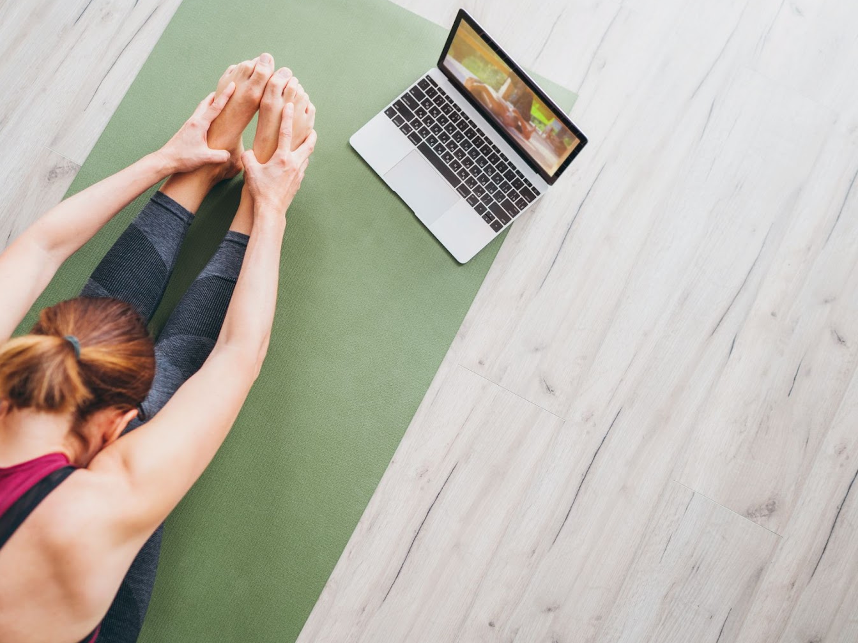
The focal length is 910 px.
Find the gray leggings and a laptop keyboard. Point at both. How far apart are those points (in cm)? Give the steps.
Gray leggings: pixel (173, 348), depth ≈ 134.4 cm
Laptop keyboard: pixel (462, 154), depth ≈ 148.9 cm
Offset across the image ≈ 54.2 cm
Depth offset = 148.9 − 134.4 = 14.5 cm
Distance = √(offset across the image² + depth offset²) = √(54.2² + 14.5²) = 56.1 cm
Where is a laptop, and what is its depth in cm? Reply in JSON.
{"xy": [469, 142], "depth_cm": 148.8}
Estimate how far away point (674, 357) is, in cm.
152.3
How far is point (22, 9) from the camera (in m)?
1.58
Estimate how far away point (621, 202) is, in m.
1.56
